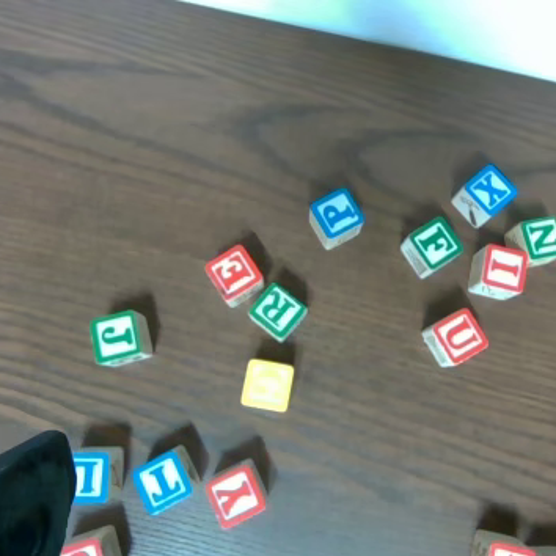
What's the range from the camera to the yellow block near <269, 376>? approximately 13.2 in
gripper pushed 4 in where it points... still short of the green-edged block near <278, 311>? Write 1 for yes and 0 for no. 1
Does the end effector need a leftward or rightward shift to align with the green-edged block near <278, 311>? left
How should I move, left or right, to get my gripper in line with the yellow block near <269, 376>? left
